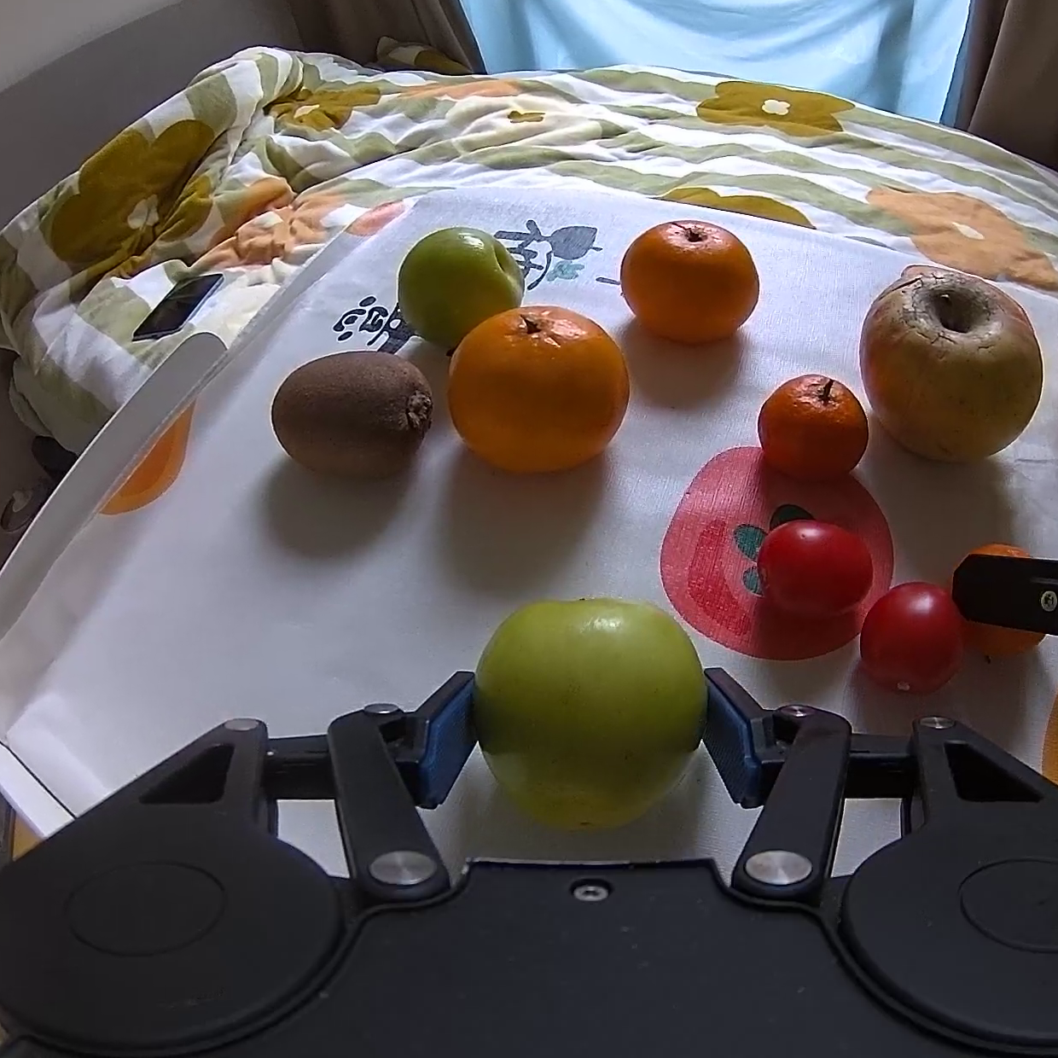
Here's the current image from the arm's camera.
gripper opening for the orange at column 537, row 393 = 6 cm
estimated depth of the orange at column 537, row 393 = 19 cm
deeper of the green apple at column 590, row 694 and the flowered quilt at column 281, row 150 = the flowered quilt
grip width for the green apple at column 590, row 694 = 5 cm
